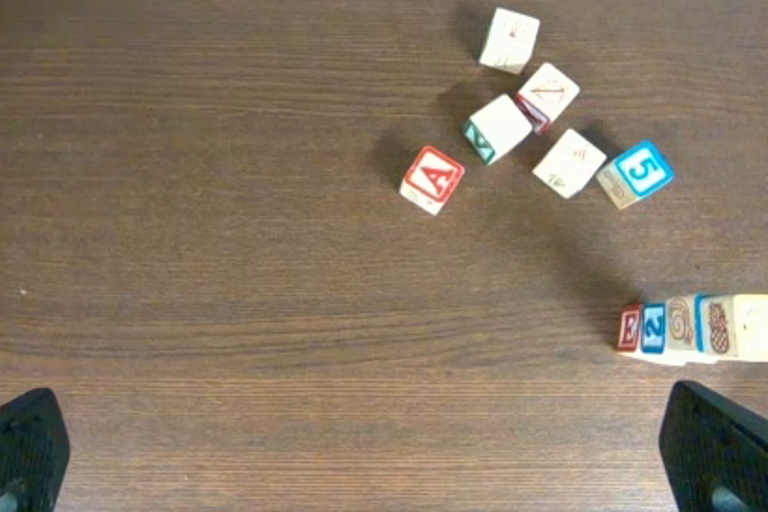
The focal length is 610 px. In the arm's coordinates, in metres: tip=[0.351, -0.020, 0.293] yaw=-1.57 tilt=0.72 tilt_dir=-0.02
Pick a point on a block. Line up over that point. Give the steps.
Block: at (510, 42)
Spot straight below the gripper: (358, 379)
Gap right in the image ≈ 0.100 m
Gap up in the image ≈ 0.219 m
Image right, in the arm's axes = (cos(yaw), sin(yaw)) = (cos(-1.57), sin(-1.57)) = (0.001, -1.000)
Image up, in the arm's axes = (-sin(yaw), cos(yaw)) = (1.000, 0.001)
Move = gap right × image right + gap up × image up = 0.100 × (0.001, -1.000) + 0.219 × (1.000, 0.001) = (0.219, -0.100) m
New position = tip + move = (0.351, -0.020) + (0.219, -0.100) = (0.570, -0.120) m
Distance to move = √(0.219² + (-0.100)²) = 0.241 m
Lined up to begin with (within 0.02 m)? 0.241 ≥ 0.02, so no
